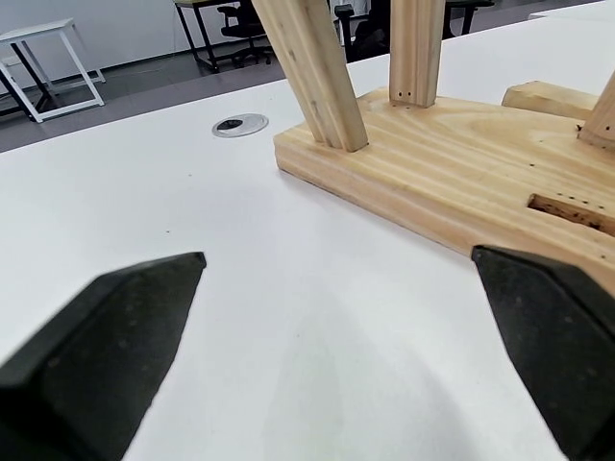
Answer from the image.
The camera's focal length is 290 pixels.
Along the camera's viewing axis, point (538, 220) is 14.6 centimetres out.
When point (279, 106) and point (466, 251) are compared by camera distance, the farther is point (279, 106).
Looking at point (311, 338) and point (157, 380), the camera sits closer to point (157, 380).
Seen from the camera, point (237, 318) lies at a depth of 15.8 centimetres.
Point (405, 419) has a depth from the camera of 11.4 centimetres.
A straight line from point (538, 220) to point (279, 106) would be 33.8 centimetres long.
